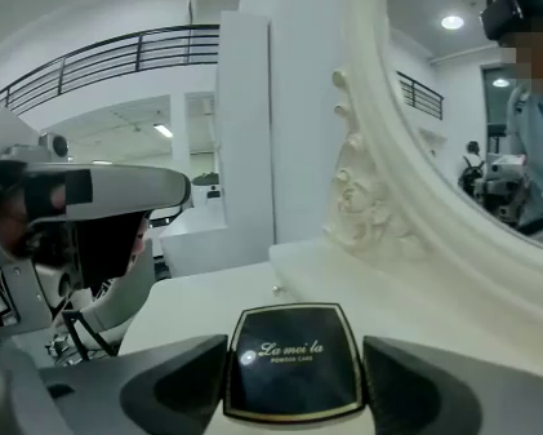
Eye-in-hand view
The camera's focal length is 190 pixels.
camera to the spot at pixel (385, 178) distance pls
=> 8.7 inches
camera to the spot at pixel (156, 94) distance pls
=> 87.0 inches
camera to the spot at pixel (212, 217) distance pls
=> 47.0 inches
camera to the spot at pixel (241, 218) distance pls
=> 39.1 inches
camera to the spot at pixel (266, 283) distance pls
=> 16.2 inches
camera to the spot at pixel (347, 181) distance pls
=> 12.0 inches
